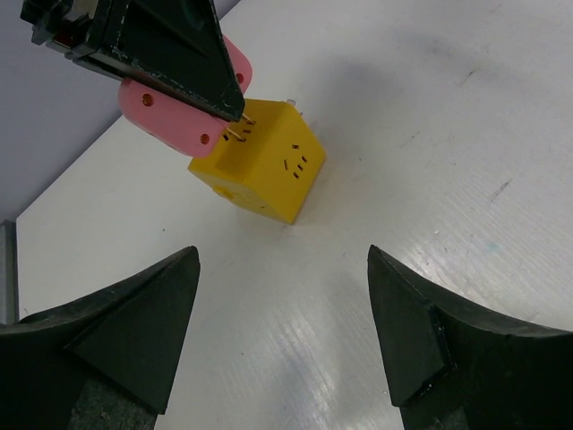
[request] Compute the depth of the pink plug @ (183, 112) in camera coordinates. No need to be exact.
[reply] 18 centimetres
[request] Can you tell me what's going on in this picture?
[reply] A pink and black object with metal prongs is up against a yellow cube with slots on a pale tabletop, with two dark gripper fingers in the foreground.
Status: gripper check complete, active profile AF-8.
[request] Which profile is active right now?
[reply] AF-8
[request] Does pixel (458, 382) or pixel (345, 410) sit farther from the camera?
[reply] Pixel (345, 410)
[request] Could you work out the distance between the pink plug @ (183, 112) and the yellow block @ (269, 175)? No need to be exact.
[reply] 6 centimetres
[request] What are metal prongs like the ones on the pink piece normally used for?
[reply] Plugging into an electrical socket.
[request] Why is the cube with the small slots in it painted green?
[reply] It's yellow, not green.
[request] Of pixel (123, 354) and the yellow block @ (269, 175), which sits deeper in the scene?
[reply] The yellow block @ (269, 175)
